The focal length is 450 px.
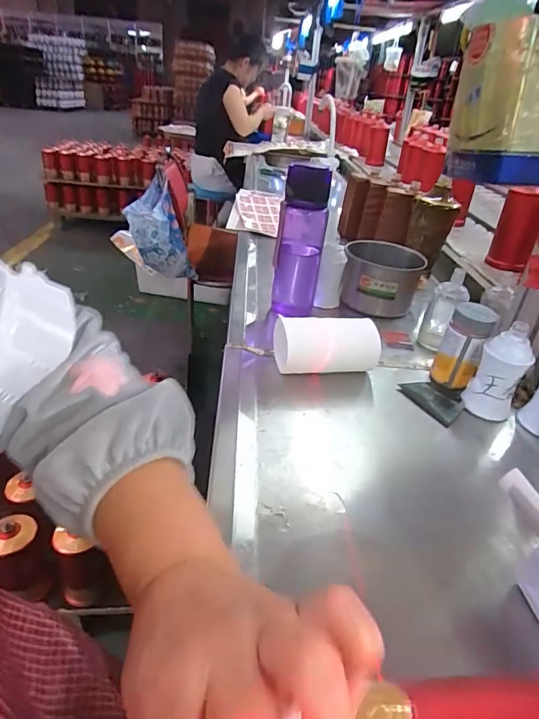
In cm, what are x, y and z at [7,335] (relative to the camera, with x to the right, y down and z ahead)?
(-14.9, -1.4, 25.5)

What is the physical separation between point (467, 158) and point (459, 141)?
2.1 cm

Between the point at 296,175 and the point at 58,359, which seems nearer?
the point at 58,359

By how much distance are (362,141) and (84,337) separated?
2.683m

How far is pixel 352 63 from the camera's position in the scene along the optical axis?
1.855 m

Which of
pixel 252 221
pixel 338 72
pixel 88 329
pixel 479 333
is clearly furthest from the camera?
pixel 338 72

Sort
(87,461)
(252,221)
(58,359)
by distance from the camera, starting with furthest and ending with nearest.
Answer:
1. (252,221)
2. (58,359)
3. (87,461)

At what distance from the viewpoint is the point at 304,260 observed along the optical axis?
0.693 m

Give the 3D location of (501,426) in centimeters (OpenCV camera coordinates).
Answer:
(28.9, 8.3, 55.9)

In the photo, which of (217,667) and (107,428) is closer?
(217,667)

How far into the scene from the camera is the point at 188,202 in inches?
71.44

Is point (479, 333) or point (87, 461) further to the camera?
point (479, 333)

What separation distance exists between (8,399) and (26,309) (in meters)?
0.054

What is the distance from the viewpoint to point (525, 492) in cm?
29.6

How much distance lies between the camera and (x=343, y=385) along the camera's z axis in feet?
1.935

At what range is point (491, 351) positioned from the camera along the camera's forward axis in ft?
1.755

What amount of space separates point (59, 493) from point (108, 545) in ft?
0.131

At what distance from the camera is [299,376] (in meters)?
0.591

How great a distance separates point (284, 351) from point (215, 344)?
1.447m

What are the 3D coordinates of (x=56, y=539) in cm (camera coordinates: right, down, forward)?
(-38.2, 32.2, 80.5)

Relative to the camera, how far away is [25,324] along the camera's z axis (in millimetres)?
268

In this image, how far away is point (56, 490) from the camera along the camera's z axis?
0.821 feet

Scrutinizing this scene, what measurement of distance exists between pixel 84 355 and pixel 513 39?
43.6 centimetres
